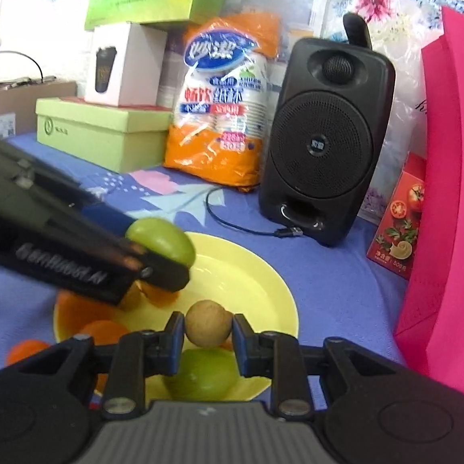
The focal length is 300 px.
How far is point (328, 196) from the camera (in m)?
0.30
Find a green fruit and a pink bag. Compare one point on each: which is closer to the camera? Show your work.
Green fruit: pixel (157, 235), depth ≈ 18.0 cm
Pink bag: pixel (454, 304), depth ≈ 15.4 cm
Comparison: 15.4 < 18.0
Closer to the camera: pink bag
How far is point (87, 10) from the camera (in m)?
0.41
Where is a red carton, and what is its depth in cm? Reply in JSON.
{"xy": [393, 247], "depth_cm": 28.6}
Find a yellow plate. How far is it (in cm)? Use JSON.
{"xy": [226, 274], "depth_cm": 26.8}
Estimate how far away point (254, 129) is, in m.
0.38
